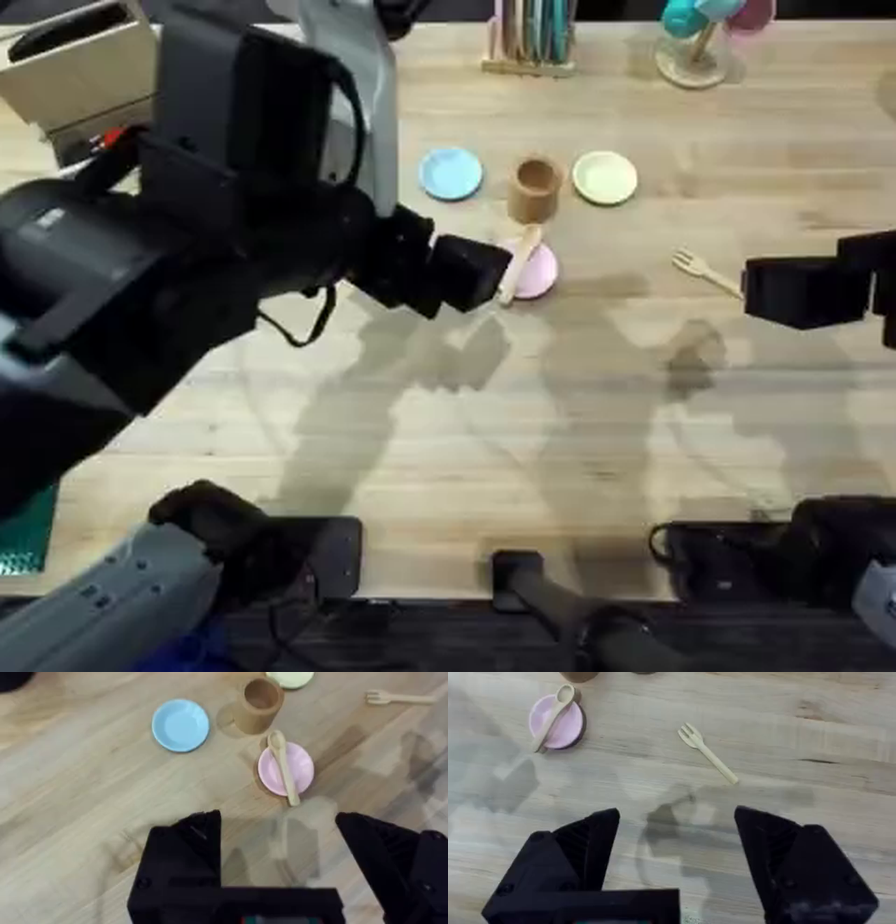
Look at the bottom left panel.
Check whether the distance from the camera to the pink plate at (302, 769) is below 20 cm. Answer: nope
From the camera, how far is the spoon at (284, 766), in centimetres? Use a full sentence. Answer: The spoon at (284, 766) has a depth from the camera of 35.1 cm.
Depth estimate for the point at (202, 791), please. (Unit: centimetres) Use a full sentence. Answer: The point at (202, 791) lies at roughly 35.0 cm from the camera.
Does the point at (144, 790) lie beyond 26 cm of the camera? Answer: yep
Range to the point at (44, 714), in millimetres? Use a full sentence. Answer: From the viewpoint of this photo, the point at (44, 714) is 355 mm away.
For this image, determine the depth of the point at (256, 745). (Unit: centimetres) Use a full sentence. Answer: The camera is separated from the point at (256, 745) by 37.0 cm.
